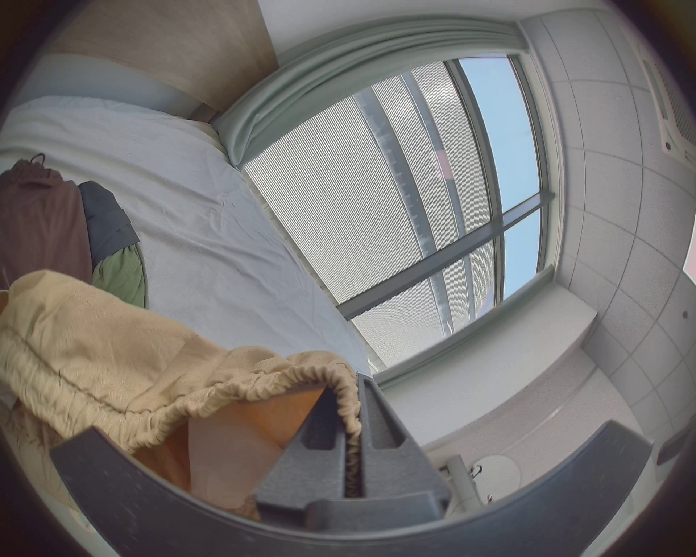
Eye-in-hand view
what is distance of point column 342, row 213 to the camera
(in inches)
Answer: 47.5
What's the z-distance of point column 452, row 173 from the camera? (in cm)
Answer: 118.4
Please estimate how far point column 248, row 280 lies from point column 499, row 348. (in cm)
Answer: 235.1
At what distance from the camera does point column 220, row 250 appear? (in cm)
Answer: 48.3
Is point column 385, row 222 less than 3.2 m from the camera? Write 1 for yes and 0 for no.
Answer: 1
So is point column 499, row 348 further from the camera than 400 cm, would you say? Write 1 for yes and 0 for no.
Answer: 0
